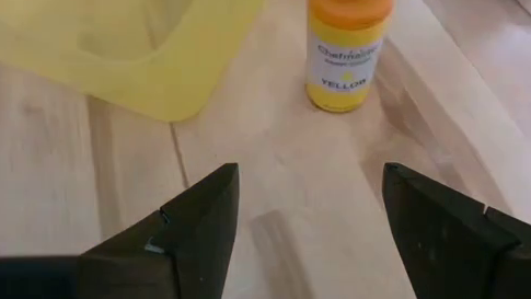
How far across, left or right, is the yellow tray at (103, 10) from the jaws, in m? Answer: Close to 0.136 meters left.
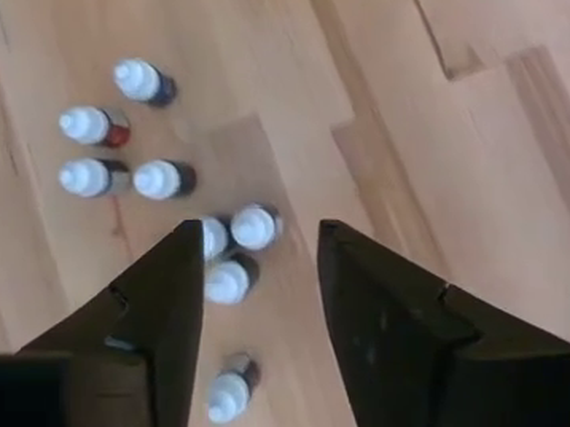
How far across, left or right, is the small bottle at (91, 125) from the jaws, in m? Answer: Close to 0.071 meters left.
